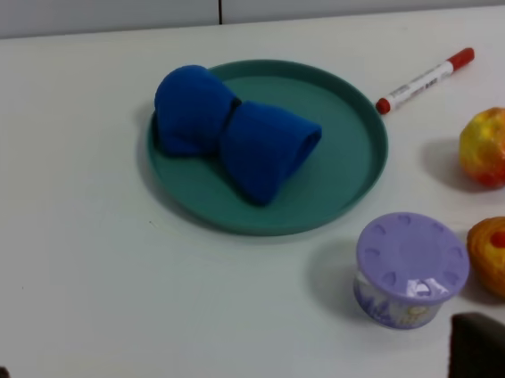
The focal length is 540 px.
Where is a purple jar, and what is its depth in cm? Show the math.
Position in the image: (410, 268)
Endpoints: (362, 309), (445, 226)
Apparent size = sqrt((445 - 362)^2 + (309 - 226)^2) = 117 px
Real size: about 8.6 cm
Depth = focal length * real size / apparent size = 540 * 8.6 / 117 = 39.7 cm
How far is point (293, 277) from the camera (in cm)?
42.8
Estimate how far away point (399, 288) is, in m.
0.364
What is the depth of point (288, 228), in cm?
44.7
